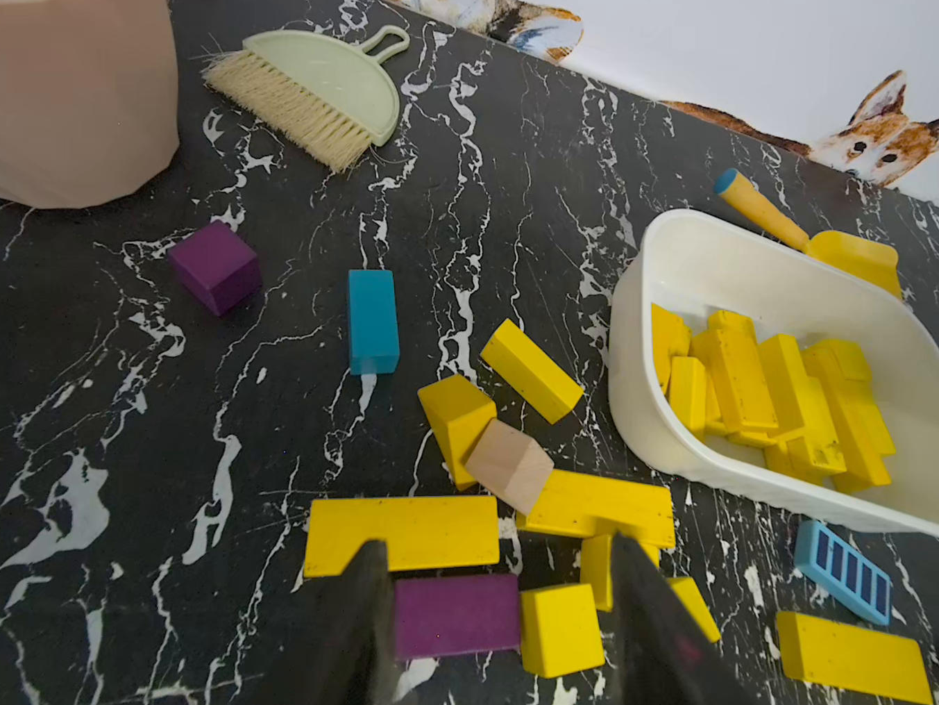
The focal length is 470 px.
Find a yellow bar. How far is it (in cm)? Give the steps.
Pixel: (436, 531)
Edge pixels: (308, 538), (497, 534)
Span in pixels = √((497 − 308)² + (538 − 534)²) = 189 px
True span ≈ 8.8 cm
Distance from the camera = focal length × true span / span in pixels = 470 × 8.8 / 189 = 21.9 cm
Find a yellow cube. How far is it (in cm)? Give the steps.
Pixel: (561, 626)
Edge pixels: (521, 637), (598, 623)
Span in pixels = √((598 − 521)² + (637 − 623)²) = 78 px
True span ≈ 3.6 cm
Distance from the camera = focal length × true span / span in pixels = 470 × 3.6 / 78 = 21.7 cm
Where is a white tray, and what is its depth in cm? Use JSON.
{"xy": [704, 267], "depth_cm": 34.4}
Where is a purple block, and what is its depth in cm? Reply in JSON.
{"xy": [459, 615], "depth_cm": 21.1}
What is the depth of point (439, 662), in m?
0.214
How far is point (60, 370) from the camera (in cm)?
22.0
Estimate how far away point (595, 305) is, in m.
0.340
